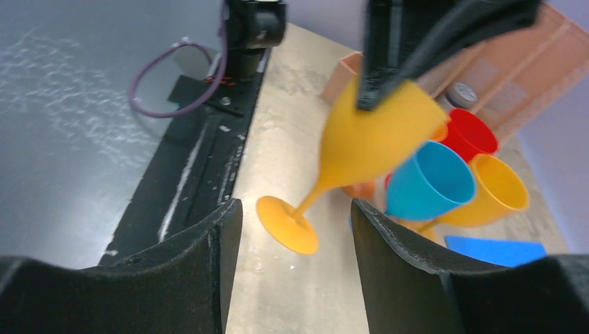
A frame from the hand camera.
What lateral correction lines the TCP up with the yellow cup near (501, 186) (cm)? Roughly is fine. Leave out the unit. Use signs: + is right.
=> 27
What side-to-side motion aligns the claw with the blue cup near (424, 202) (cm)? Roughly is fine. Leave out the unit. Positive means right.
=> 14
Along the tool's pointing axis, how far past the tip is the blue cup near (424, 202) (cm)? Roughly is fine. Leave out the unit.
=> 10
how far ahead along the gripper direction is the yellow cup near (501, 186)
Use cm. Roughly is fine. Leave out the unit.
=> 16
